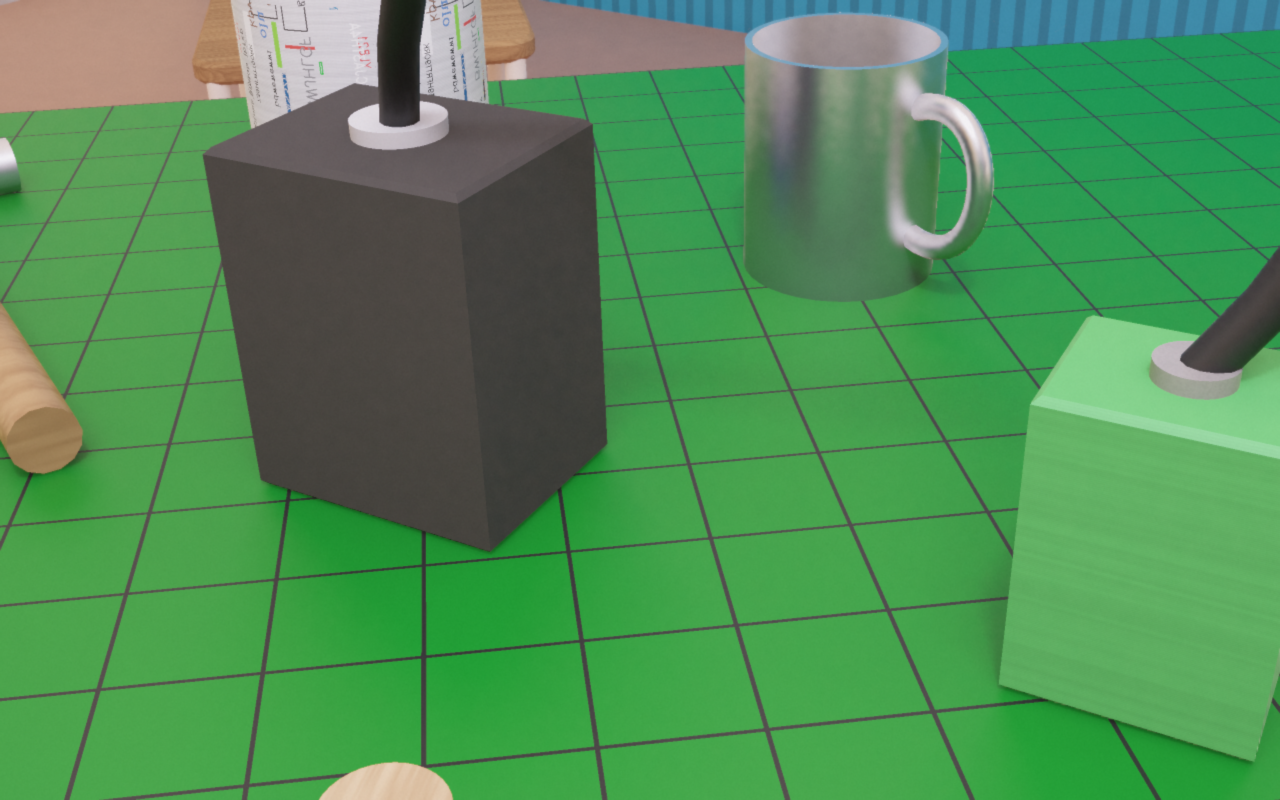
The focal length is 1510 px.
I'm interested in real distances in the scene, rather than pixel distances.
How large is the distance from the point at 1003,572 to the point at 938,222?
271 millimetres

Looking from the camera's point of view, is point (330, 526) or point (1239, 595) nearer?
point (1239, 595)

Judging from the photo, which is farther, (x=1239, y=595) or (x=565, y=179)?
(x=565, y=179)

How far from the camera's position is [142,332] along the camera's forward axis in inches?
24.08

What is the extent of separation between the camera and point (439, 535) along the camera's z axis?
47.4 centimetres

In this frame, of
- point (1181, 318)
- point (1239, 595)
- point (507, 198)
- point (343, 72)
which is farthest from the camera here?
point (1181, 318)

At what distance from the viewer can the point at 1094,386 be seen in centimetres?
36.5

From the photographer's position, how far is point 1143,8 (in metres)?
3.031

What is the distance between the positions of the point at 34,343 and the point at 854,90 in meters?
0.340

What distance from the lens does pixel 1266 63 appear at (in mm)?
880

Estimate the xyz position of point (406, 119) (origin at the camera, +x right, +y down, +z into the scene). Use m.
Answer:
(-0.068, -0.082, 0.443)

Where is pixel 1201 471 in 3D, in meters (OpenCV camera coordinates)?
(0.130, 0.017, 0.349)

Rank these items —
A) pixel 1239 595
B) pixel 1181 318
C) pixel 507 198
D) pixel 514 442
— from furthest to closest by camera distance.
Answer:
pixel 1181 318
pixel 514 442
pixel 507 198
pixel 1239 595

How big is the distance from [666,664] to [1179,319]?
290 millimetres

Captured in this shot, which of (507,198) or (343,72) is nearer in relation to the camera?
(507,198)

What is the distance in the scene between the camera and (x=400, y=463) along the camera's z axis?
1.536ft

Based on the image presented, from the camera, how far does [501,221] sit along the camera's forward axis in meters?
0.431

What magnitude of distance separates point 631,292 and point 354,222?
0.703 feet

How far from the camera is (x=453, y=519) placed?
46.8 centimetres

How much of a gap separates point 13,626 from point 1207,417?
0.335 m

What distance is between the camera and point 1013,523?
474 mm

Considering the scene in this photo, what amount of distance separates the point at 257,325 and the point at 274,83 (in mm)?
100

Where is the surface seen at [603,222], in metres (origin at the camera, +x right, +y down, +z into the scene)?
(-0.017, -0.082, 0.699)
